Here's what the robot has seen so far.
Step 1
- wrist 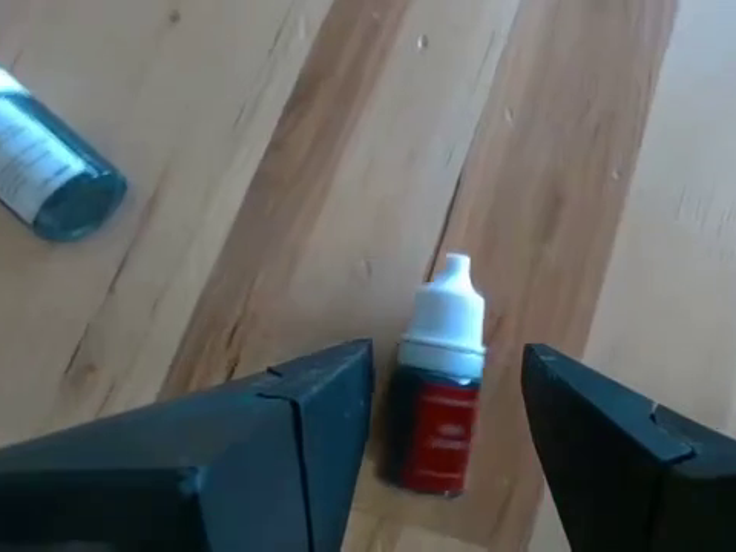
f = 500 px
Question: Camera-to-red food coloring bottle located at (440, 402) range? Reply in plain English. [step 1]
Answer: The red food coloring bottle located at (440, 402) lies at roughly 9.6 centimetres from the camera.

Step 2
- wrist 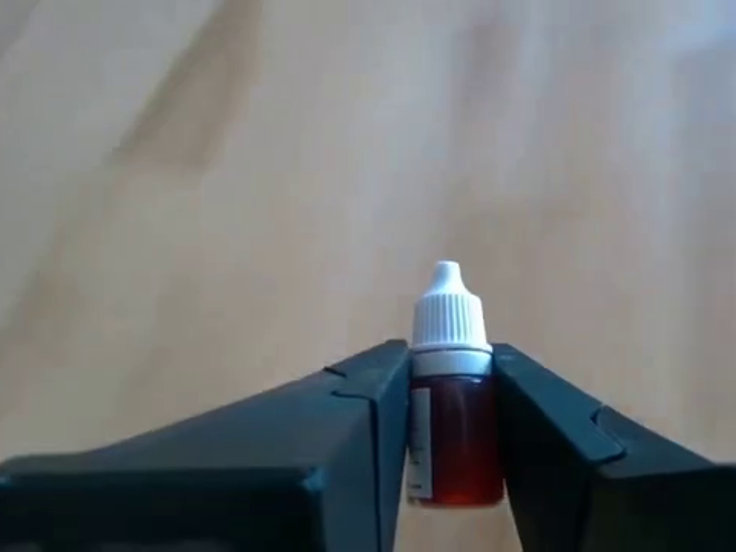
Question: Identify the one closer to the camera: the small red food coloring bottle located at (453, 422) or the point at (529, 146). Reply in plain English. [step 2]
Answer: Of the small red food coloring bottle located at (453, 422) and the point at (529, 146), the one in front from the camera's view is the small red food coloring bottle located at (453, 422).

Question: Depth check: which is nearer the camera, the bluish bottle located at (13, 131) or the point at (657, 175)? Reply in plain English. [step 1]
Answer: Out of the bluish bottle located at (13, 131) and the point at (657, 175), closest to the camera is the bluish bottle located at (13, 131).

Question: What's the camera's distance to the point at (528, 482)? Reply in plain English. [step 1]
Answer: The z-distance from the camera to the point at (528, 482) is 11.2 centimetres.

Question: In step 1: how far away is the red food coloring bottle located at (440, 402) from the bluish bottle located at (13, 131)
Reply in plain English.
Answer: The actual distance between the bluish bottle located at (13, 131) and the red food coloring bottle located at (440, 402) is close to 9.0 centimetres.

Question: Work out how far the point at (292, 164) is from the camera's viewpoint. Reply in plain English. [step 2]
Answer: The depth of the point at (292, 164) is 16.5 centimetres.

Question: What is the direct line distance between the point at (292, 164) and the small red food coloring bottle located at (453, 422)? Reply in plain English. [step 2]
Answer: The small red food coloring bottle located at (453, 422) lies at a distance from the point at (292, 164) of about 10.8 centimetres.

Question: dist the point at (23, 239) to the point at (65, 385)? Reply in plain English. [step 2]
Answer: The distance separating the point at (23, 239) and the point at (65, 385) is roughly 4.7 centimetres.

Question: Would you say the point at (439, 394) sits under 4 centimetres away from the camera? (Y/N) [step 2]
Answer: N

